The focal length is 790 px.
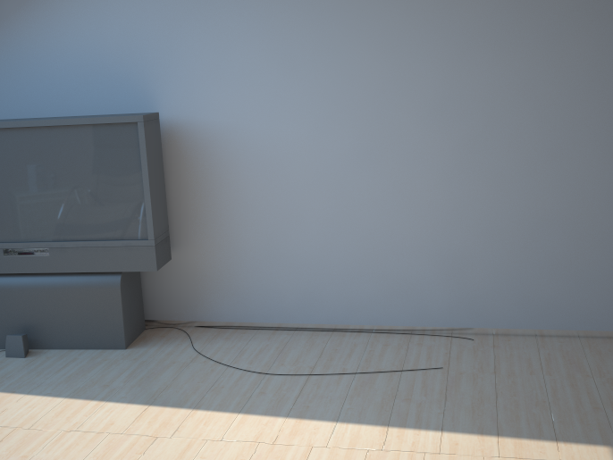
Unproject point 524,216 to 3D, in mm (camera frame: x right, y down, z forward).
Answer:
(1294, -78, 4732)

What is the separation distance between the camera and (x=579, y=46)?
448 centimetres

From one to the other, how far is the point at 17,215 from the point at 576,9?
3514 mm

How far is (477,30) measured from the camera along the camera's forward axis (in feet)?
15.0

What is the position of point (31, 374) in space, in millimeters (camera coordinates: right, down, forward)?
(-1609, 847, 4582)

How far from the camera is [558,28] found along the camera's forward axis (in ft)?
14.7

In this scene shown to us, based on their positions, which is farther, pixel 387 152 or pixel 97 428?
pixel 387 152

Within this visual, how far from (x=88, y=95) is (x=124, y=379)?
190cm

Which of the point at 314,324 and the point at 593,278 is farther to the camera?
the point at 314,324

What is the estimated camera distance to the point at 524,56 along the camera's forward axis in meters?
4.55

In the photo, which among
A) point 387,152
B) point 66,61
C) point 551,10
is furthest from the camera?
point 66,61

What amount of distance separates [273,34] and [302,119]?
1.76 ft

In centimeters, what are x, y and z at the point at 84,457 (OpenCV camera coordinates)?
(-100, 103, 353)

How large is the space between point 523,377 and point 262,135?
83.3 inches

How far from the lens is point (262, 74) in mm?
4884

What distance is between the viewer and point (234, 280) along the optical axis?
5.20 metres

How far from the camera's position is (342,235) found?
4987 mm

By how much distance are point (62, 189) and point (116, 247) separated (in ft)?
1.60

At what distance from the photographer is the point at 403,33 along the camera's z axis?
466 centimetres

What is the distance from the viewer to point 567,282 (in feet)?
15.6

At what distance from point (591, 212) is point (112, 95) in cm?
304

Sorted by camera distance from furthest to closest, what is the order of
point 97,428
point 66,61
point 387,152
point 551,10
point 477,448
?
point 66,61, point 387,152, point 551,10, point 97,428, point 477,448
